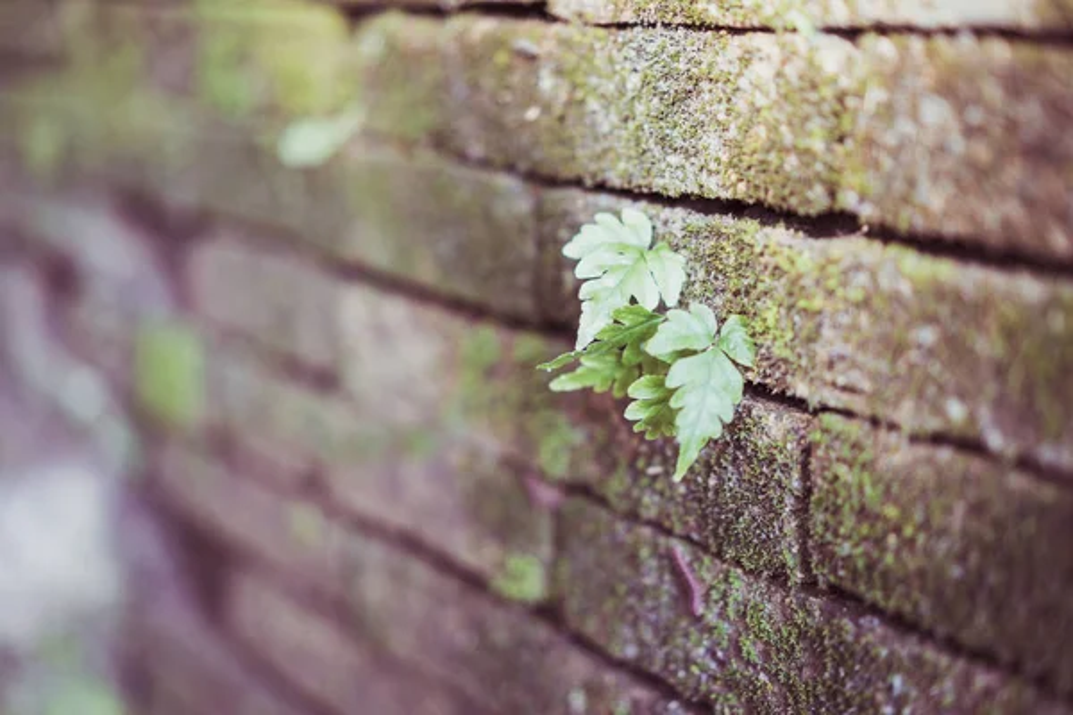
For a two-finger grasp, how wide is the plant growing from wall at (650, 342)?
Approximately 5.9 centimetres
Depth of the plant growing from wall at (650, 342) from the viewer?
Approximately 47.8 centimetres
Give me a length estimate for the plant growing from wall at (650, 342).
Approximately 8.3 centimetres
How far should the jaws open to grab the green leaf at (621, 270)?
Approximately 4.1 centimetres
